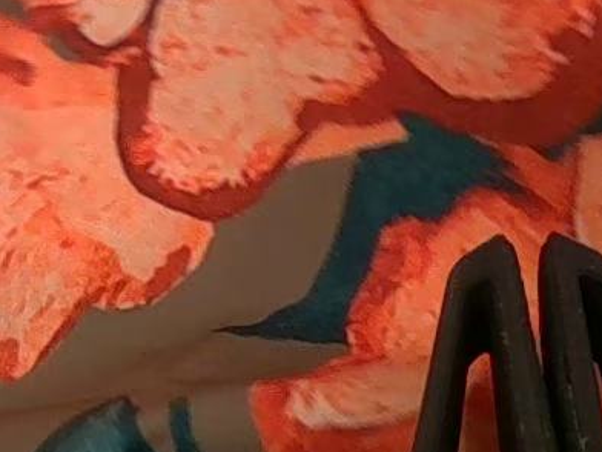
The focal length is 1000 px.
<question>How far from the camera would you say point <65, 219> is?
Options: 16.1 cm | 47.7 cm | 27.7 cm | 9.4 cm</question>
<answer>16.1 cm</answer>
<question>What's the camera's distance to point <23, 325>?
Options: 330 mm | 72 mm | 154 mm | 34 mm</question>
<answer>154 mm</answer>
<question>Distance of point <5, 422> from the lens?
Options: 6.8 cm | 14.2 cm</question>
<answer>14.2 cm</answer>
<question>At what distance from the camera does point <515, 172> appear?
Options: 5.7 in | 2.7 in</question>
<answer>5.7 in</answer>
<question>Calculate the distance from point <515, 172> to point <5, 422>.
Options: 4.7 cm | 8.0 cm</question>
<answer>8.0 cm</answer>
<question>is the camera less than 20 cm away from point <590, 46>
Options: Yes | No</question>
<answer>Yes</answer>
